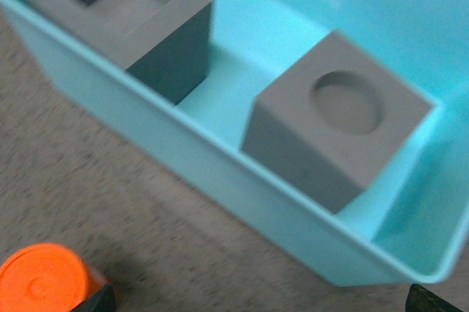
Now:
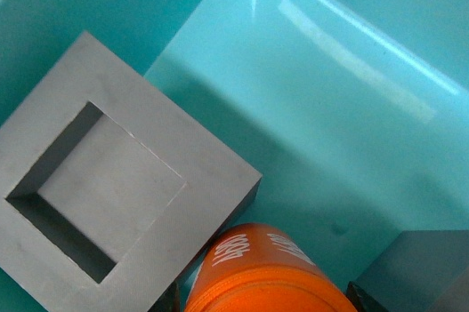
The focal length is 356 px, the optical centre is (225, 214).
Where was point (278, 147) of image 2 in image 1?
[223, 54]
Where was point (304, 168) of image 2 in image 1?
[239, 65]
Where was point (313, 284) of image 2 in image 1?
moved
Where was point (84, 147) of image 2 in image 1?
out of view
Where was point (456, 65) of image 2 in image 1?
[320, 21]
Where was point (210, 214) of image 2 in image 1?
[191, 12]
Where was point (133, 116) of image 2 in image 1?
out of view
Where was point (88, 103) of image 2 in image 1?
out of view
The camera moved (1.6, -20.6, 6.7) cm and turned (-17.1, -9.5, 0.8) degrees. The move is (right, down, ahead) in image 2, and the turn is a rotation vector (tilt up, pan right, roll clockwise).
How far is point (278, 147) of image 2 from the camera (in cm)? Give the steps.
In image 1: (223, 54)
Lens distortion: small
Without the rotation = (223, 54) rotated by (17.1, 9.5, -0.8) degrees = (285, -103)
Disparity in y = -103 - 147 = -250 px
Pixels from centre = -103 - 214 = -317 px
Depth = (focal length · move down - pixels from centre · move ahead) / disparity = (356 · (-20.6) - (-317) · 6.7) / (-250) = (-7333.6 - (-2123.9)) / (-250) = -5209.7 / (-250) = 20.8 cm
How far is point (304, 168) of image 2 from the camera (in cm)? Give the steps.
In image 1: (239, 65)
Lens distortion: small
Without the rotation = (239, 65) rotated by (17.1, 9.5, -0.8) degrees = (305, -89)
Disparity in y = -89 - 168 = -257 px
Pixels from centre = -89 - 214 = -303 px
Depth = (focal length · move down - pixels from centre · move ahead) / disparity = (356 · (-20.6) - (-303) · 6.7) / (-257) = (-7333.6 - (-2030.1)) / (-257) = -5303.5 / (-257) = 20.6 cm
